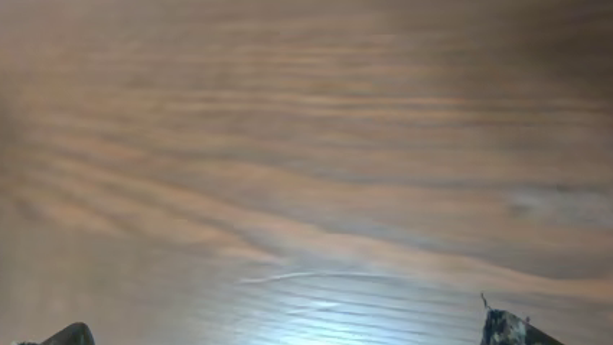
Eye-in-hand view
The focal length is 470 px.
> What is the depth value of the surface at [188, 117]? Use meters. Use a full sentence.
The distance from the camera to the surface at [188, 117] is 0.269 m.
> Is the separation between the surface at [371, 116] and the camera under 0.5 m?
Yep
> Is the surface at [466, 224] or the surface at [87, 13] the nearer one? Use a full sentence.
Between the surface at [87, 13] and the surface at [466, 224], the nearer to the camera turns out to be the surface at [466, 224].
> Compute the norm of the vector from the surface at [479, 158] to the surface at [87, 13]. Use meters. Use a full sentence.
The straight-line distance between the surface at [479, 158] and the surface at [87, 13] is 0.252 m.
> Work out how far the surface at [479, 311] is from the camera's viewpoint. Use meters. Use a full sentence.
The depth of the surface at [479, 311] is 0.213 m.
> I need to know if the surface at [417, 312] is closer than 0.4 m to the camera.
Yep
